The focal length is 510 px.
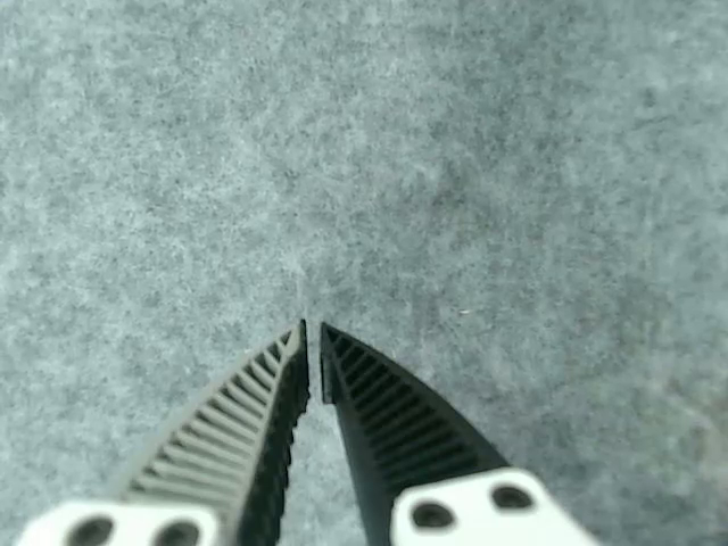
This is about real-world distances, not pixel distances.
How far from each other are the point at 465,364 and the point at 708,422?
0.069 metres

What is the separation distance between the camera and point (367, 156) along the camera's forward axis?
0.142 metres

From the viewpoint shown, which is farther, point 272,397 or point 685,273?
point 685,273

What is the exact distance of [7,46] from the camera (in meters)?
0.142

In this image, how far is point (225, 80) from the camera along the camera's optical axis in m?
0.142

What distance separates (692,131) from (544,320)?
6.5 cm

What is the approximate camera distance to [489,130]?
0.141m

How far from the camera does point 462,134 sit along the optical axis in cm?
14.2

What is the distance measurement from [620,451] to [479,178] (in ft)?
0.281

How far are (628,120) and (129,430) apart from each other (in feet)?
0.533

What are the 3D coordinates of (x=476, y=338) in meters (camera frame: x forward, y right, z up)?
(0.143, 0.032, -0.018)

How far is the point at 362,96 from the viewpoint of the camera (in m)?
0.142

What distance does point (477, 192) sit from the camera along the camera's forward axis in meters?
0.142

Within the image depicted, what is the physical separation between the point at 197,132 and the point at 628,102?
0.388ft

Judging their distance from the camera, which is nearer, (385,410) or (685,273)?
(385,410)

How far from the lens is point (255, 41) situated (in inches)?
5.56

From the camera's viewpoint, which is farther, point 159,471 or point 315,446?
point 315,446

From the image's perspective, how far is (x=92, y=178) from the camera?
0.468ft

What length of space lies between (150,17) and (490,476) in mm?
142

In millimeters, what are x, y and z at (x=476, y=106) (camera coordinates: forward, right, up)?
(141, 31, 46)

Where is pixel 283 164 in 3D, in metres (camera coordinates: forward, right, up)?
(0.142, -0.022, 0.030)
